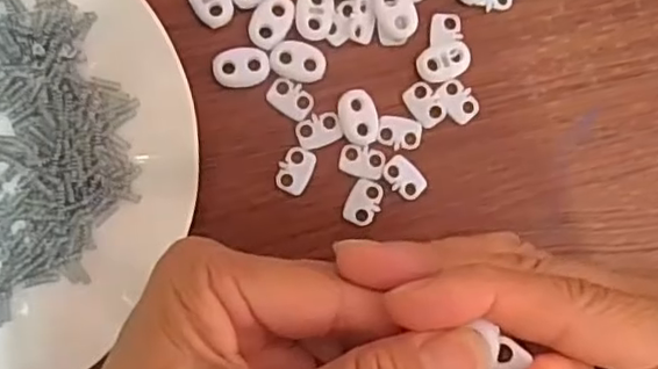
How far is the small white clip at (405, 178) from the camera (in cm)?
29.7
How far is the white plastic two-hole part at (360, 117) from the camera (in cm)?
29.5
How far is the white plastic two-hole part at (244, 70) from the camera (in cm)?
28.9
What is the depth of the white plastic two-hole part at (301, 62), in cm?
29.1
